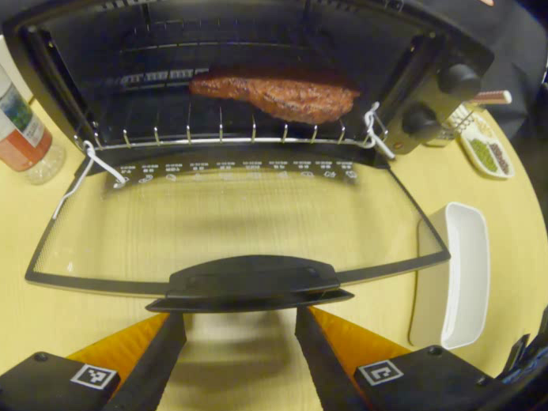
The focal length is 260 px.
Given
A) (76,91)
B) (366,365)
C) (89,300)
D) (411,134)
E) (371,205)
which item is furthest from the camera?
(371,205)

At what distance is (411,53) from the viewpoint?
0.440ft

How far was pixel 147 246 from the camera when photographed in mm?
178

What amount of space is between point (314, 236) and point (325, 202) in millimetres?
38

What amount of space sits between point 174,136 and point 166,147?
17 mm

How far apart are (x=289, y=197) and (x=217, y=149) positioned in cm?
8.1

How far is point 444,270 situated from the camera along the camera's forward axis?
17.5 centimetres

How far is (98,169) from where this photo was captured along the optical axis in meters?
0.19

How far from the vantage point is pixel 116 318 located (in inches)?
5.91

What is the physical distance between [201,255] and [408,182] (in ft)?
0.77

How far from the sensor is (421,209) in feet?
0.78

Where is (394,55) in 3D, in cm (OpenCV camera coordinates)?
(9.7, -12.5, 14.3)

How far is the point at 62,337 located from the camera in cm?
12.8

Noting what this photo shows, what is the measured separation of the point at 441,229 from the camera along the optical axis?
0.20m

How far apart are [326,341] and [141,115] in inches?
8.55

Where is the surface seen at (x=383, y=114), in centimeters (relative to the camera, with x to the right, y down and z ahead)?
(9.7, -8.7, 19.0)

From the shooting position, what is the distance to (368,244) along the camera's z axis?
211 mm

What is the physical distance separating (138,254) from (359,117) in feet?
0.73

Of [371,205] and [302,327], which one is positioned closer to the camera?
[302,327]

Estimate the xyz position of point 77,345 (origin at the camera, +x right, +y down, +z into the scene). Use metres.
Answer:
(-0.155, 0.135, 0.129)

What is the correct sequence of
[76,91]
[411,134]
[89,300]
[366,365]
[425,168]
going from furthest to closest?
[425,168] > [411,134] > [89,300] > [76,91] > [366,365]

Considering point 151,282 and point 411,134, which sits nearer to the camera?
point 151,282

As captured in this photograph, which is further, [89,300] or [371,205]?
[371,205]
